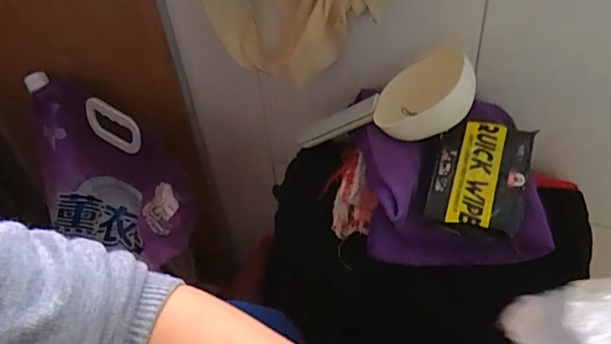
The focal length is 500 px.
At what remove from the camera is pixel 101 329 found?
0.271 m

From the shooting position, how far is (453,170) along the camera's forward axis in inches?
17.19

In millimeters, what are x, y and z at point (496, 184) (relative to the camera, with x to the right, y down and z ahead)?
(160, 11, 419)

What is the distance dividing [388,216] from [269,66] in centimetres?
22.8

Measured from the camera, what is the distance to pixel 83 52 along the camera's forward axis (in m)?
0.663

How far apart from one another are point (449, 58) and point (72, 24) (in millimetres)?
476

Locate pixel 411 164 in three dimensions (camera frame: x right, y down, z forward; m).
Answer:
(0.093, -0.006, 0.438)

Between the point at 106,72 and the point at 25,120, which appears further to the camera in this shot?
the point at 25,120

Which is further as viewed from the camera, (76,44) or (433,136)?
(76,44)

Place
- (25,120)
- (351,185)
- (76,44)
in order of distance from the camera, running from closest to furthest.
(351,185) < (76,44) < (25,120)

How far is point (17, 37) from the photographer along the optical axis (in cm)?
66.6

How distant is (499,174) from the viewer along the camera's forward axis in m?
0.421

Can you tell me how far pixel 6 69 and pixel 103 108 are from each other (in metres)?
0.175

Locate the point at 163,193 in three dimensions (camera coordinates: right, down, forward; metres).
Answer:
(-0.178, 0.028, 0.630)

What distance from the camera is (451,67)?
42.6 cm

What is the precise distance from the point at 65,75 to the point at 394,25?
45.8cm

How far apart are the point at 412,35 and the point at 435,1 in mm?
43

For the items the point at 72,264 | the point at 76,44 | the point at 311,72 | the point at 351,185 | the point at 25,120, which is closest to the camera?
the point at 72,264

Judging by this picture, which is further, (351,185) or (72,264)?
(351,185)

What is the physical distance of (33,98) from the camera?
0.710 meters

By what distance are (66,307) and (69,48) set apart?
0.502m

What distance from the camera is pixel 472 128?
0.446 metres

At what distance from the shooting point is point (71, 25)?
63.9cm
